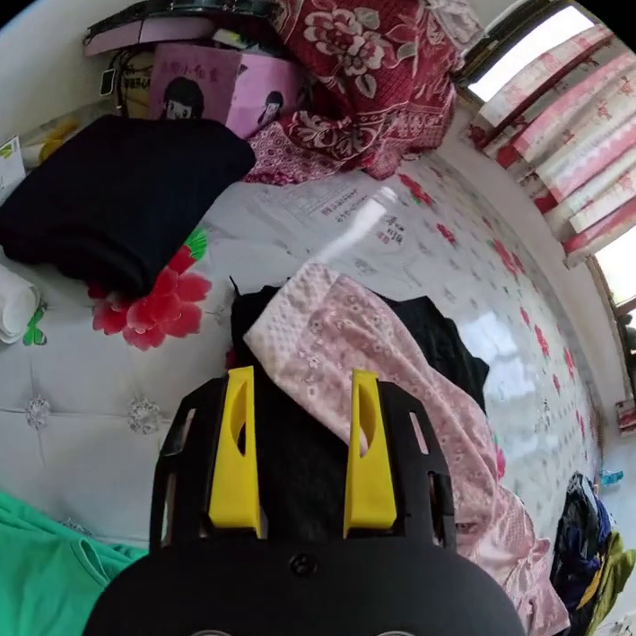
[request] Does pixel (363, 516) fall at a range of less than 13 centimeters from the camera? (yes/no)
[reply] Yes.
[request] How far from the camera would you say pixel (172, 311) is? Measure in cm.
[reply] ~33.6 centimeters.
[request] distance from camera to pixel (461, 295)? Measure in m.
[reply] ~0.725 meters.
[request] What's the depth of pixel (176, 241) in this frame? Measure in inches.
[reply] ~14.0 inches.
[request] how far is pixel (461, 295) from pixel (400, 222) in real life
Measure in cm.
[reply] ~29.6 centimeters.
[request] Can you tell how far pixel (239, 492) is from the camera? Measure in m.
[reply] ~0.058 meters.
